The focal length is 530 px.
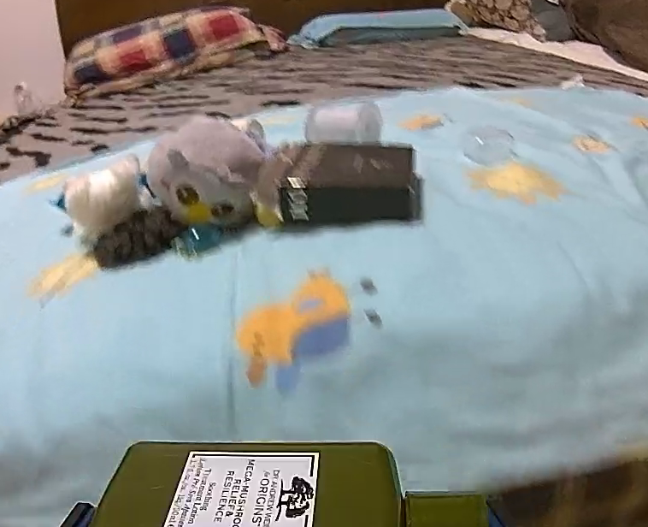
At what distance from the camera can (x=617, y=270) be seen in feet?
0.724

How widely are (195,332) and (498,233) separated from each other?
153 millimetres

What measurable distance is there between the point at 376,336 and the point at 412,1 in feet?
6.619

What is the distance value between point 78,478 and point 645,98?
812mm

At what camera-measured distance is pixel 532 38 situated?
1497mm

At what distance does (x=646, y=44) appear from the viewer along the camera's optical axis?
1.036 meters

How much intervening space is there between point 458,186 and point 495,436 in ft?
0.558

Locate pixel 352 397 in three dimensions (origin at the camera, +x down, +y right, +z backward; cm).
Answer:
(4.9, 1.1, -19.2)

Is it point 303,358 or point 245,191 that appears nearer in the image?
point 303,358

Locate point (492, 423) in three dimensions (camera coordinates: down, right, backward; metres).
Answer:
(0.058, 0.066, -0.188)

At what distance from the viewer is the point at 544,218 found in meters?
0.265

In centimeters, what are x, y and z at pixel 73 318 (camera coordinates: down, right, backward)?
(2.5, -12.9, -24.9)

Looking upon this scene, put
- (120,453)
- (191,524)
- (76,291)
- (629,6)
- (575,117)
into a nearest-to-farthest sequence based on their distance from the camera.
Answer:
(191,524) < (120,453) < (76,291) < (575,117) < (629,6)

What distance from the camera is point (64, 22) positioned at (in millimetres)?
1732

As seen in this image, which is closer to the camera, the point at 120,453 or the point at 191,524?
the point at 191,524

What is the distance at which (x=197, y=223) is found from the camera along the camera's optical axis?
1.007 ft

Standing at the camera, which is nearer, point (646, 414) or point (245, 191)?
point (646, 414)

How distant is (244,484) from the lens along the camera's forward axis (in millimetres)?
98

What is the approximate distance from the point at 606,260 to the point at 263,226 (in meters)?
0.188

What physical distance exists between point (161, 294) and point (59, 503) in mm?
113

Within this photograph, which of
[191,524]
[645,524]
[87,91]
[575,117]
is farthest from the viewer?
[87,91]

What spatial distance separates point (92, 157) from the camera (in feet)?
2.163

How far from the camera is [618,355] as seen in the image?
0.197 m
